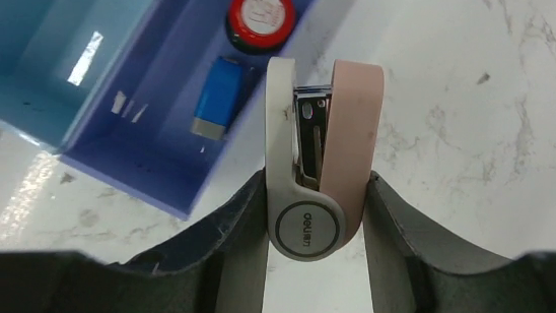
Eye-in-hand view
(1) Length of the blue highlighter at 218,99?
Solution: approx. 5.0 centimetres
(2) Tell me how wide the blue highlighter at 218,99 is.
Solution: approx. 2.2 centimetres
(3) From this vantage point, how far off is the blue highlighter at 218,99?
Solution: approx. 24.6 centimetres
